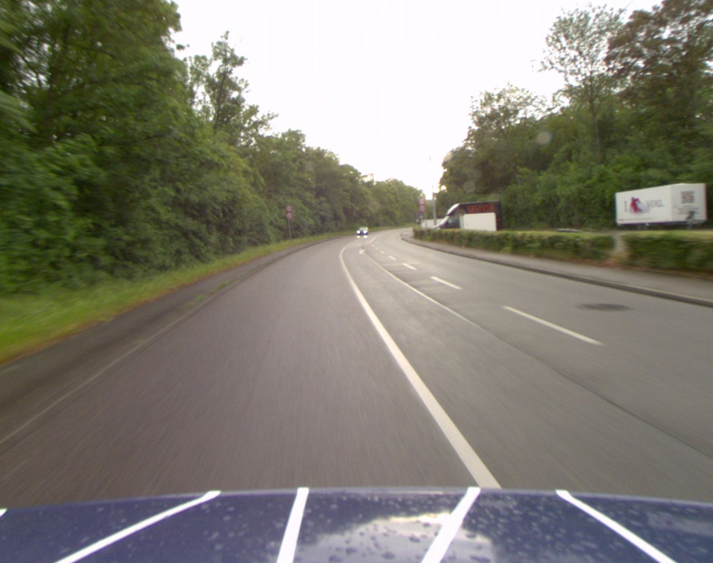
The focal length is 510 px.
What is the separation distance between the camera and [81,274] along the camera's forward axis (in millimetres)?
13136

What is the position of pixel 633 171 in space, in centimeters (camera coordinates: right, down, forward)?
(2137, -880, 4164)

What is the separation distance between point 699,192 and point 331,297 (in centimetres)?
3164

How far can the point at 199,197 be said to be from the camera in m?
20.8

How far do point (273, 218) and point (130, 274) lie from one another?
101 ft

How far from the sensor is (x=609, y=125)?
48.4 meters

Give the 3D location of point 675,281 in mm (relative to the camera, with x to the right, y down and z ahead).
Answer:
(7043, -68, 12248)

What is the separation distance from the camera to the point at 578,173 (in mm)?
43657

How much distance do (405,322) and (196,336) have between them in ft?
11.6

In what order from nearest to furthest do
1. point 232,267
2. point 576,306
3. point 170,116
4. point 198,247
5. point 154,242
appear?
point 576,306 < point 170,116 < point 154,242 < point 232,267 < point 198,247

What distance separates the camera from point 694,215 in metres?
33.9

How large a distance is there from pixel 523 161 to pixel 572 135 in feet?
26.6

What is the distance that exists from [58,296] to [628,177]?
41042 mm

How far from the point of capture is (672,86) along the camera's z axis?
143 feet

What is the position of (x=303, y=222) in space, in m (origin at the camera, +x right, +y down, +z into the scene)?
(-6.90, -7.28, 61.14)

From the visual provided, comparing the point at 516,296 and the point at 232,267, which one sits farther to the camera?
the point at 232,267

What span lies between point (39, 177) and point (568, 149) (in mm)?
51491

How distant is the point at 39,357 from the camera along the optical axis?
639 cm

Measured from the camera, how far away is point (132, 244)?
16817 mm

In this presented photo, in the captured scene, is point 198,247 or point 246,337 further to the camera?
point 198,247

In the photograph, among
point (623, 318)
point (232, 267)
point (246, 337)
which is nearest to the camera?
point (246, 337)

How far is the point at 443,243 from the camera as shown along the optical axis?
3605 centimetres

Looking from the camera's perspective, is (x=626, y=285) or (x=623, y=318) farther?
(x=626, y=285)
